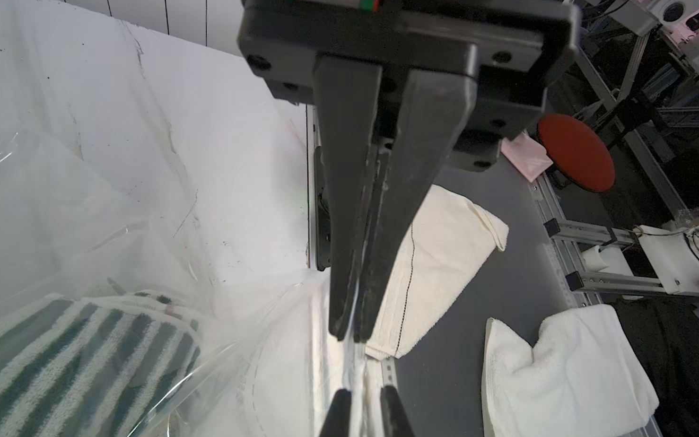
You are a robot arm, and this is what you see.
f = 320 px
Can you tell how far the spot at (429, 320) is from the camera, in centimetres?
~44.0 centimetres
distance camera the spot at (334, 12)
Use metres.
~0.091 metres
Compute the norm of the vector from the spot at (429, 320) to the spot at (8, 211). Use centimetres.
~48.2 centimetres
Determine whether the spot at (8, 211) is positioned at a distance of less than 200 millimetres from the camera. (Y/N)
N
